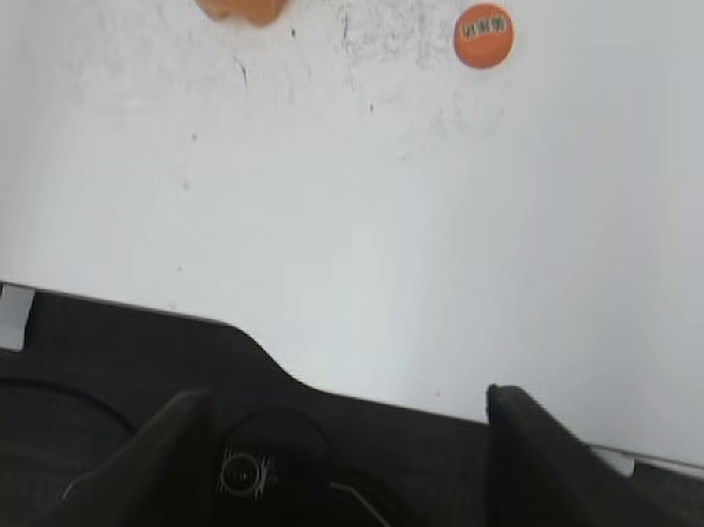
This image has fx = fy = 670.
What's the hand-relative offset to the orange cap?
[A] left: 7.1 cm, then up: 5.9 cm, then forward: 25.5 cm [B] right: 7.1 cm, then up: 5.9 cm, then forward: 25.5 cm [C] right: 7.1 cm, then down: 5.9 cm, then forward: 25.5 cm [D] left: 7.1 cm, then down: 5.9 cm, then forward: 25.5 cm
[B]
